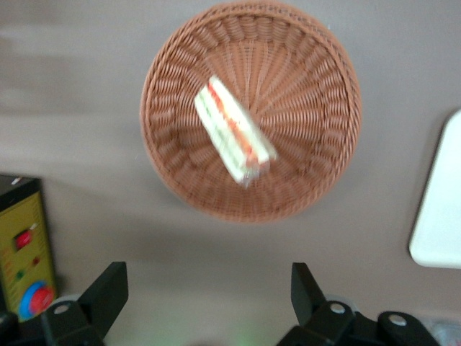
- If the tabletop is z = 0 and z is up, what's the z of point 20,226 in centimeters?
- 6.4 centimeters
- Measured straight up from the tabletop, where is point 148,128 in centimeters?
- 5.4 centimeters
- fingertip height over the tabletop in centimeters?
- 29.4 centimeters
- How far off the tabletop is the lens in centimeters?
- 43.0 centimeters
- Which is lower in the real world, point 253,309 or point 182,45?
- Point 253,309
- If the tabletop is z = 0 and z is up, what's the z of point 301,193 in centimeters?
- 4.3 centimeters
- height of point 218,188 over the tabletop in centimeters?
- 1.7 centimeters
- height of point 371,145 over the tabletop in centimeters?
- 0.0 centimeters
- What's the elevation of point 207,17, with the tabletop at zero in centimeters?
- 5.0 centimeters
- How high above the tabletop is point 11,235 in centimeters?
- 8.3 centimeters
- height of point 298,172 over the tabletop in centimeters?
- 1.6 centimeters
